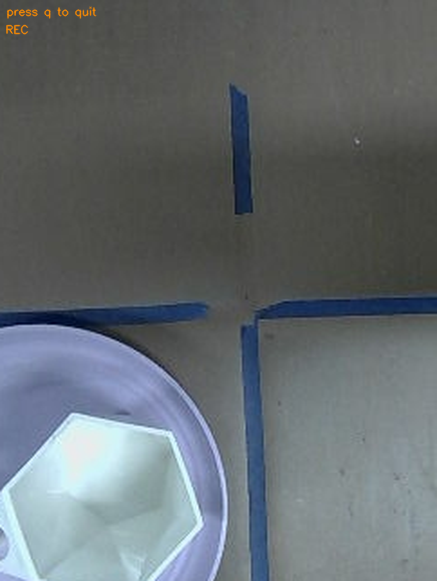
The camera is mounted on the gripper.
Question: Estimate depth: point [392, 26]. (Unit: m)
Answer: Looks like 0.499 m.

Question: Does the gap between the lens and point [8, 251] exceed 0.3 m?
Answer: Yes.

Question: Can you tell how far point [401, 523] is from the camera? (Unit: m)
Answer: Around 0.479 m.

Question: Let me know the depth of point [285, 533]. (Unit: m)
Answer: The camera is 0.474 m from point [285, 533].

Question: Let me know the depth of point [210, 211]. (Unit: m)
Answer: It's roughly 0.484 m from the lens.

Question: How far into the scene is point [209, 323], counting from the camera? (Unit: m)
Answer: Close to 0.480 m.

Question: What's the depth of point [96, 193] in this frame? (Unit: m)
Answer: Roughly 0.480 m.

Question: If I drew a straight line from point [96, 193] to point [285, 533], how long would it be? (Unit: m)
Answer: approx 0.222 m

